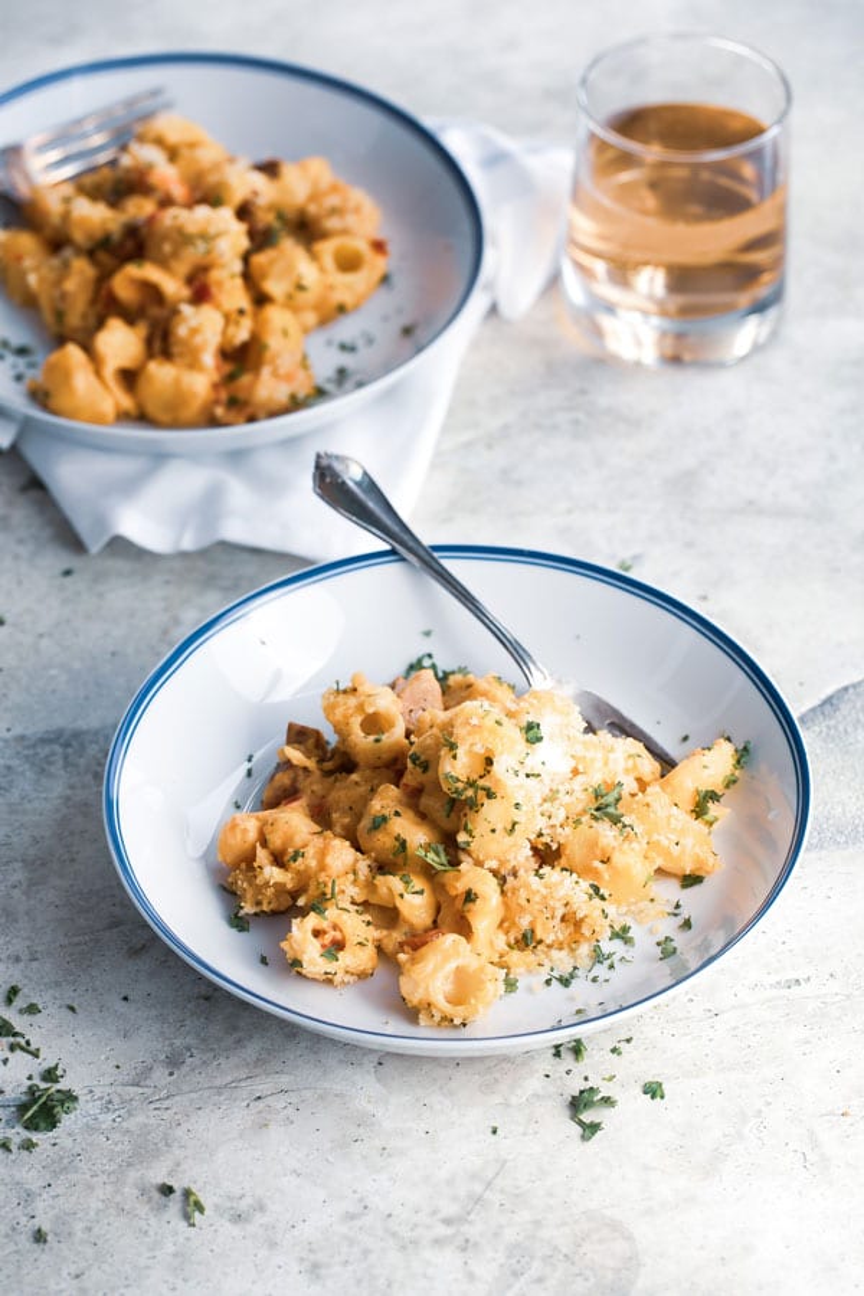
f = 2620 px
Which is the more distant of the shell pasta piece at column 448, row 981 and the surface at column 421, row 641? surface at column 421, row 641
Now determine: the elbow macaroni pasta at column 465, row 837 or the surface at column 560, row 9, which is farther from the camera? surface at column 560, row 9
Please tell me the depth of the drinking glass at column 677, row 202 as seen from the camera. (in inches) Leave out the unit. 38.0
